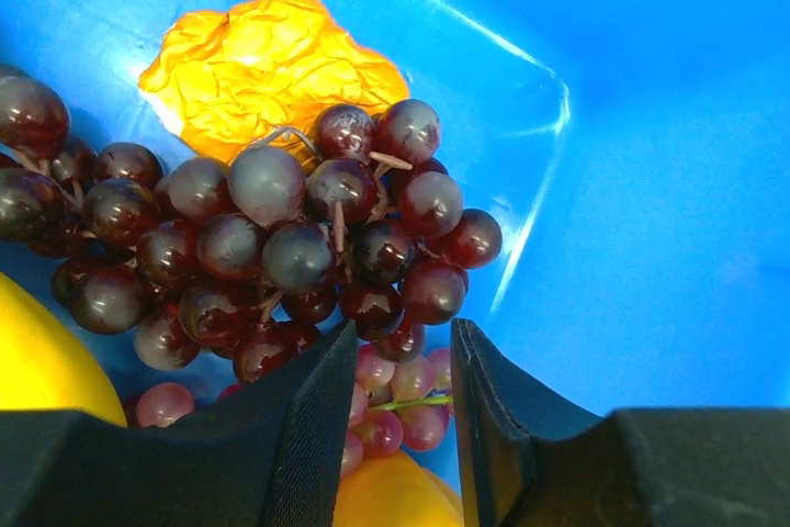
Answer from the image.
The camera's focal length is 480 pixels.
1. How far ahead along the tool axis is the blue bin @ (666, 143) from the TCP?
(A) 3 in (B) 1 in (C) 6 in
A
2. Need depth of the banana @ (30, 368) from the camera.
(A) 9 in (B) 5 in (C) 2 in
B
